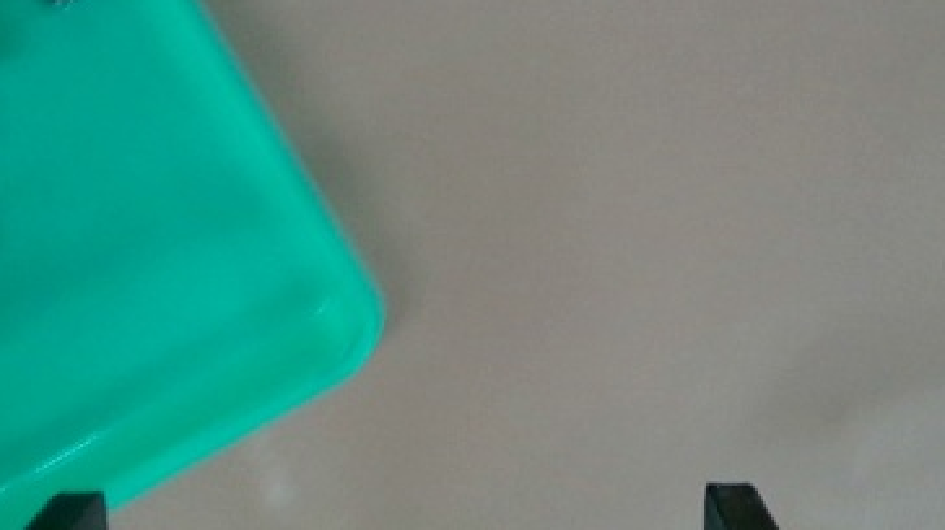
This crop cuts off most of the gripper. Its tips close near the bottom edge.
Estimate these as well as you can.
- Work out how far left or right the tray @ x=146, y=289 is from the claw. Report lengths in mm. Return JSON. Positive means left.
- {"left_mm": 153}
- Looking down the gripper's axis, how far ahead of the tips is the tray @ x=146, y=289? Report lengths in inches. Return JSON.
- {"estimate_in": 13.0}
